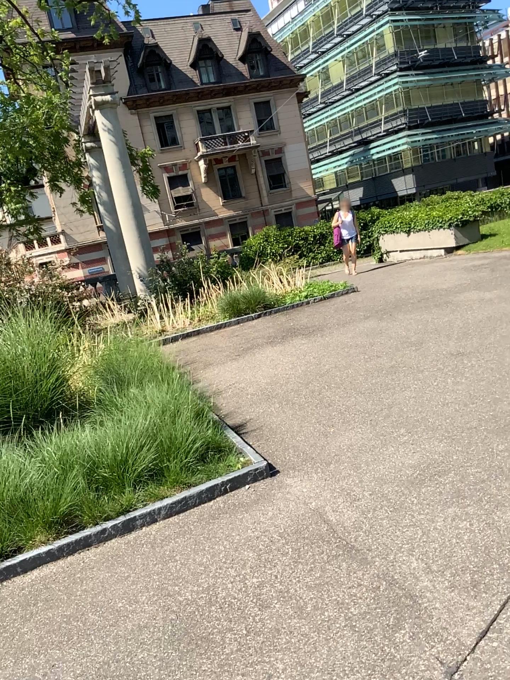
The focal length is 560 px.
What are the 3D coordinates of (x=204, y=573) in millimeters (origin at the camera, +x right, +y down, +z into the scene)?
(-219, 1072, 2496)

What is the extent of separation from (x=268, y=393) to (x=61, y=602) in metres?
2.50

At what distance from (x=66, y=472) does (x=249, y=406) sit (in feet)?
5.38

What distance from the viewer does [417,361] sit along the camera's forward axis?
4797 mm

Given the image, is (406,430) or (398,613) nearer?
(398,613)

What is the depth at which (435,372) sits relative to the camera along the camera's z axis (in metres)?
4.43

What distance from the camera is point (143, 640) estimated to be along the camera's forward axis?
7.10 ft

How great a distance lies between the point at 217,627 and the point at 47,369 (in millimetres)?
3036

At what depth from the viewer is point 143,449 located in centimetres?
339

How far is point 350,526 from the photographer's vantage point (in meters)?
2.59

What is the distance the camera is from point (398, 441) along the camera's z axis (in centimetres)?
337

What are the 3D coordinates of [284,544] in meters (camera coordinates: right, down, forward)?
(0.14, 0.97, 2.57)

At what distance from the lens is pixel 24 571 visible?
9.39ft

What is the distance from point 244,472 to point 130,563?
2.79 ft

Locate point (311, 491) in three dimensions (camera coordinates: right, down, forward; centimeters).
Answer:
(31, 85, 301)

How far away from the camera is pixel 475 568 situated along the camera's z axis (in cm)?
209

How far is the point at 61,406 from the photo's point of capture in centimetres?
435

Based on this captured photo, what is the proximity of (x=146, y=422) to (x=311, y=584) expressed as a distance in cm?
157

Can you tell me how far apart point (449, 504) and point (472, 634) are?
2.62 ft
